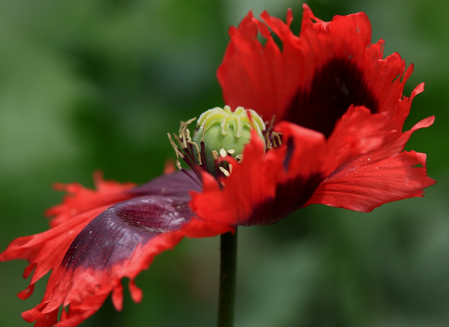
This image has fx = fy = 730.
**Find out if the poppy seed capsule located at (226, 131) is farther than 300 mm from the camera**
Nope.

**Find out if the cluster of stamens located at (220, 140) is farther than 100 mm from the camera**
Yep.

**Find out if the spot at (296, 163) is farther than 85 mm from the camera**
Yep.

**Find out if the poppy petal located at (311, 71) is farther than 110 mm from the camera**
Yep.

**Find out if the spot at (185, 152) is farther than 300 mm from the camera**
Nope.

